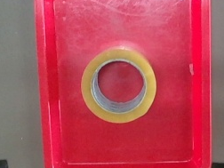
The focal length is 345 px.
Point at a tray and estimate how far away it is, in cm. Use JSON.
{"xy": [116, 9], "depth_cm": 54.8}
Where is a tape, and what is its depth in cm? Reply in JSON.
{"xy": [90, 89], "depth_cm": 51.1}
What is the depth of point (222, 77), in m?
0.558
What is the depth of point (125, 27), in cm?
55.1
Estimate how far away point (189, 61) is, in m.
0.554
